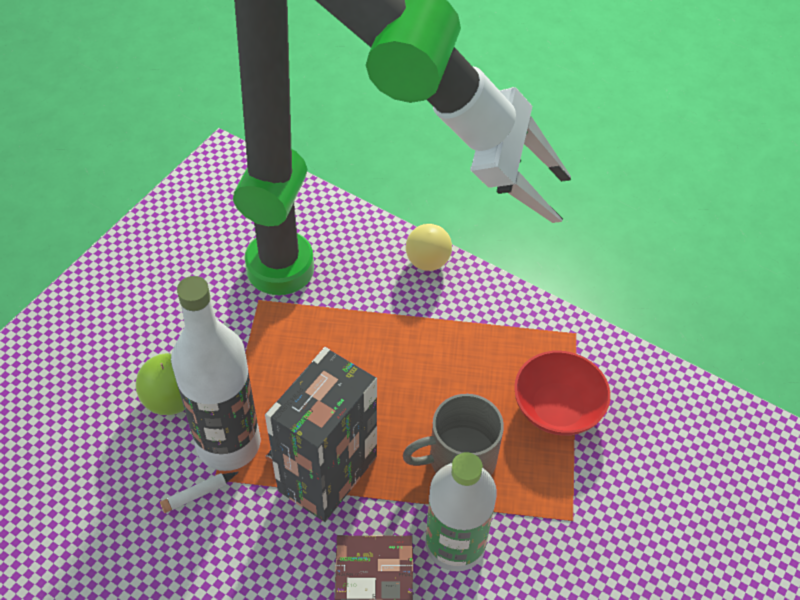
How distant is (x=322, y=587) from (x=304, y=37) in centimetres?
220.7

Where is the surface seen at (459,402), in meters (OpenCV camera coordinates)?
(0.069, 0.118, 1.205)

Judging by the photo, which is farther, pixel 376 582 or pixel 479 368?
pixel 479 368

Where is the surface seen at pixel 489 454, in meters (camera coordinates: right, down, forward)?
(0.100, 0.172, 1.163)

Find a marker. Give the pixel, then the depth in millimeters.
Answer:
(196,491), 1185 millimeters

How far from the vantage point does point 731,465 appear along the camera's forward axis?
123.5 centimetres

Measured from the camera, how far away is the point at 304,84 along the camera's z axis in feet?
9.620

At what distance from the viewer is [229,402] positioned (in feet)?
3.627

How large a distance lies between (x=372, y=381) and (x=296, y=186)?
29.2 cm

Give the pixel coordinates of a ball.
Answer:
(428, 247)

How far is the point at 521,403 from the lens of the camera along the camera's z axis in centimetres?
125.6

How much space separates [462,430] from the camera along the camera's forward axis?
1.250 m

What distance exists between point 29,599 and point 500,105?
719 mm

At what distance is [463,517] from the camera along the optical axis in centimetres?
104.7

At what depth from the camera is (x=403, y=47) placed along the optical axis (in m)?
0.903

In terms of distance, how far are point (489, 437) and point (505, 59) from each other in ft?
6.491

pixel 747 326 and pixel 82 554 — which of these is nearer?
pixel 82 554

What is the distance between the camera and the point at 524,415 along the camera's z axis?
1235mm

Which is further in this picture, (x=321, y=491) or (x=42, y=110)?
(x=42, y=110)
